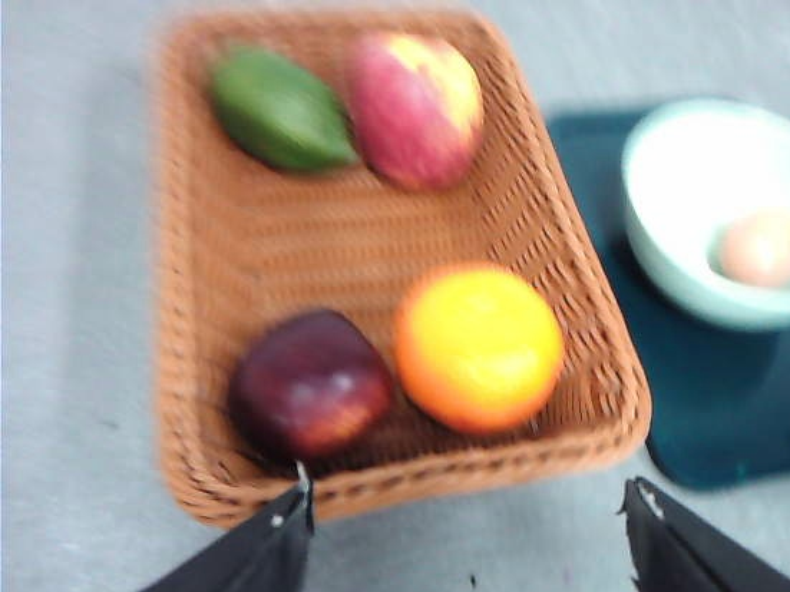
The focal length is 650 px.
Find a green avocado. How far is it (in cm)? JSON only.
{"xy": [275, 108], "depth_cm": 34.3}
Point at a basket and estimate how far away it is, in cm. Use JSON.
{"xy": [263, 244], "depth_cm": 35.7}
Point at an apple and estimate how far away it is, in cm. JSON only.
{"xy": [412, 85], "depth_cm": 33.4}
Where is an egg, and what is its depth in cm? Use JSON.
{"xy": [763, 247], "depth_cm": 39.0}
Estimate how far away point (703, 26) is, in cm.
54.2
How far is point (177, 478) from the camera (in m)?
0.23
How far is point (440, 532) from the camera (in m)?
0.30
